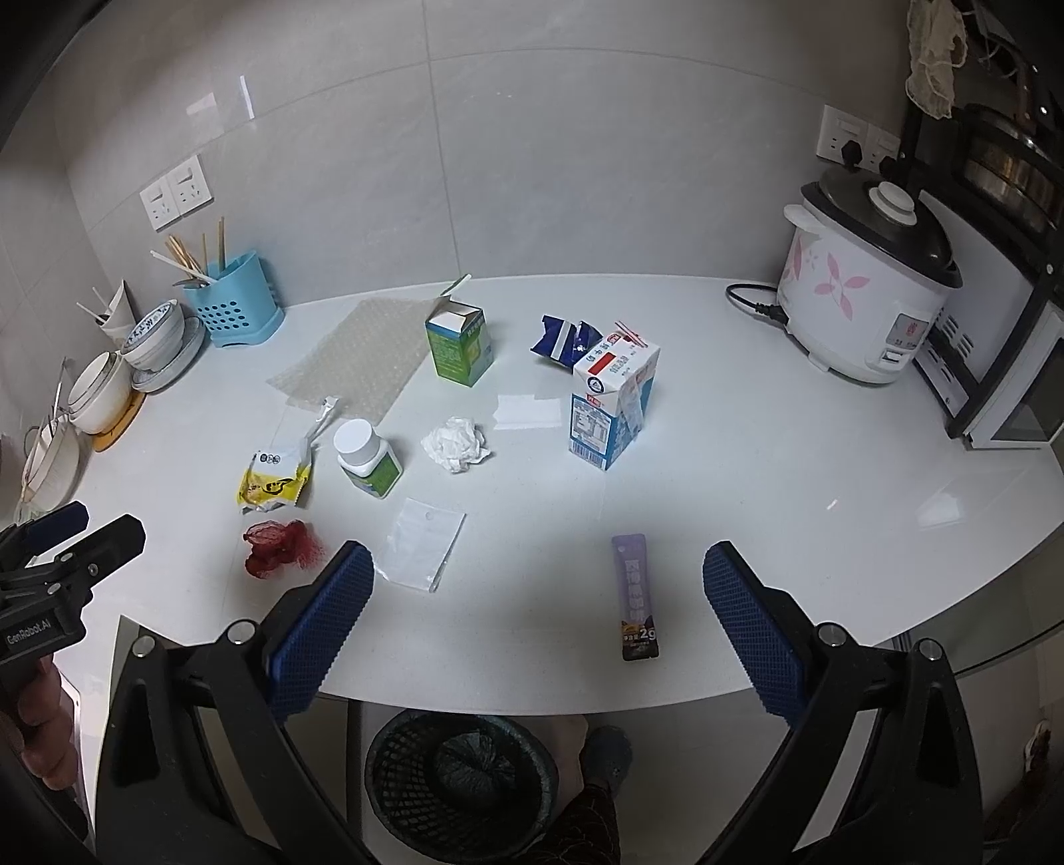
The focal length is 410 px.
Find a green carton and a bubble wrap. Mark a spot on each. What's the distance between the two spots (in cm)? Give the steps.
Green carton: at (459, 341), depth: about 38.8 cm
Bubble wrap: at (374, 349), depth: about 48.0 cm
Difference in the image plane: about 13.2 cm
Depth difference = 48.0 - 38.8 = 9.2 cm
Total distance = sqrt(difference in the image plane^2 + depth difference^2) = sqrt(13.2^2 + 9.2^2) = 16.1 cm
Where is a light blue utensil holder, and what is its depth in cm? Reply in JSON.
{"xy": [238, 311], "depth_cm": 48.6}
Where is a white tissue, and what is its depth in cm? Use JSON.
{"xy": [456, 442], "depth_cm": 35.5}
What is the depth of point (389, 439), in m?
0.402
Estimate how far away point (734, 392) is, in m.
0.425
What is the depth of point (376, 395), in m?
0.432
